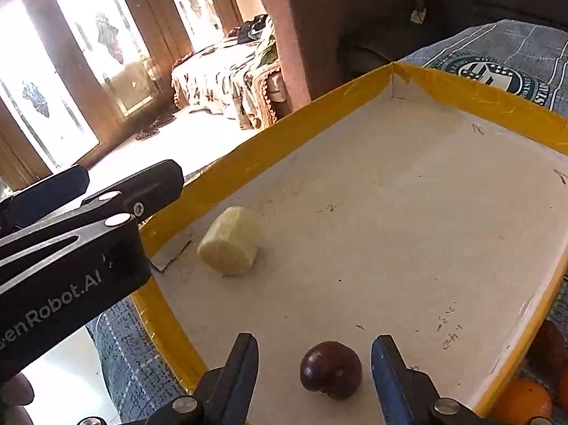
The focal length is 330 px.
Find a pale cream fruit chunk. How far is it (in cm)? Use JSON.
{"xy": [231, 241], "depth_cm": 18.9}
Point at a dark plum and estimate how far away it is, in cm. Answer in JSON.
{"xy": [331, 369], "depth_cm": 14.6}
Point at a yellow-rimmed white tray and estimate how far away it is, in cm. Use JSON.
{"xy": [505, 102], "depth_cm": 23.5}
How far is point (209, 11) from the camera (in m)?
2.378
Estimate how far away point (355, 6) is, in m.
1.101
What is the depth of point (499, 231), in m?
0.196
